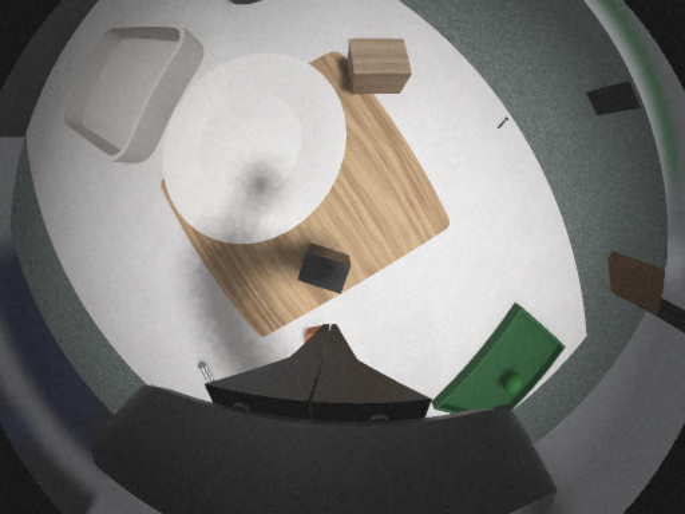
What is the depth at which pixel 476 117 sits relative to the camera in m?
0.23

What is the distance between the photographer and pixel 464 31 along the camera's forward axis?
0.85m

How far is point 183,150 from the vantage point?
0.23 metres

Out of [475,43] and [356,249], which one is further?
[475,43]

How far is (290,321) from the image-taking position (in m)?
0.29

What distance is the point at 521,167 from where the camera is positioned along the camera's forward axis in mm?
245

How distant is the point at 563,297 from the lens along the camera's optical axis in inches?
11.68

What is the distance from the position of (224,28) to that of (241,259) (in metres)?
0.34

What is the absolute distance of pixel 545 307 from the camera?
0.983 ft

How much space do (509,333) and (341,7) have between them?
0.55m

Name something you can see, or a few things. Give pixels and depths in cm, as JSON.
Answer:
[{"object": "screwdriver", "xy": [205, 372], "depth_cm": 30.8}, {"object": "plate", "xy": [253, 147], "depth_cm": 23.8}, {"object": "ball", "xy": [511, 382], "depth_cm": 29.9}, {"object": "block", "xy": [325, 268], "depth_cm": 23.1}, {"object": "tray", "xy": [509, 356], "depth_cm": 31.9}]

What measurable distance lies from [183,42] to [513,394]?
805 millimetres

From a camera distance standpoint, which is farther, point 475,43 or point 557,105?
point 557,105

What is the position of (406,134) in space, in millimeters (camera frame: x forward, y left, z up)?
(240, -73, 140)

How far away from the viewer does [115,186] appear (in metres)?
0.24

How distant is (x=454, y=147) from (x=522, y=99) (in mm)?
1523

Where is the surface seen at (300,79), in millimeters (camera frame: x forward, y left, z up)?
(208, 47, 197)

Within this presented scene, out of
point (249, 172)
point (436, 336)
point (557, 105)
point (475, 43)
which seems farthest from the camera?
point (557, 105)
